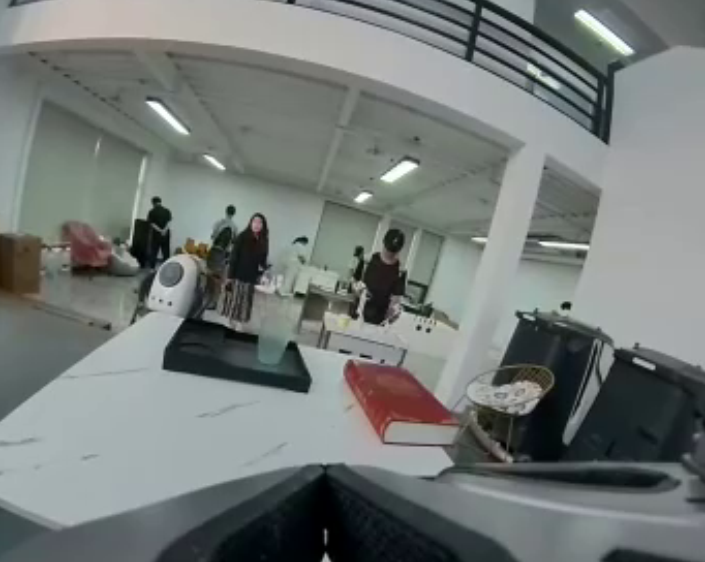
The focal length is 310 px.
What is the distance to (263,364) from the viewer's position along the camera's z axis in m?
0.68

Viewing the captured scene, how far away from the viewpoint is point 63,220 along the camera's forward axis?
3.61 metres

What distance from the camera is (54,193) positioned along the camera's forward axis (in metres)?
3.32

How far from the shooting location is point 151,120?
166.12 inches

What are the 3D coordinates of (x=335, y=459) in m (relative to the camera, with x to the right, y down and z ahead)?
(-0.020, 0.272, 0.428)

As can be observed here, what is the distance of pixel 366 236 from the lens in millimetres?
5517

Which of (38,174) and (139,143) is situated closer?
(38,174)

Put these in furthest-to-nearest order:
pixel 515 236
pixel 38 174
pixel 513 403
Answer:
pixel 38 174 > pixel 515 236 > pixel 513 403

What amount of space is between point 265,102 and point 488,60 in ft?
7.93

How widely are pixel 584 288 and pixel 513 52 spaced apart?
2.20 metres

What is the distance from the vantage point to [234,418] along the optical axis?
1.465 ft

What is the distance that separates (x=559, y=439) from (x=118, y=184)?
6547mm

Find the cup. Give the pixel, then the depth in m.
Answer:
[276,331], 0.669 m

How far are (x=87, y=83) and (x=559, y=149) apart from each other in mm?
5465

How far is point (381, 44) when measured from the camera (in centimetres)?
212.1

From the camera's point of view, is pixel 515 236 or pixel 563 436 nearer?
pixel 563 436

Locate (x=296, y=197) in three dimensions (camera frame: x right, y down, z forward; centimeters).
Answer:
(-92.3, -143.3, 518.9)

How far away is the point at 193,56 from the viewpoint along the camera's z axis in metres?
2.49
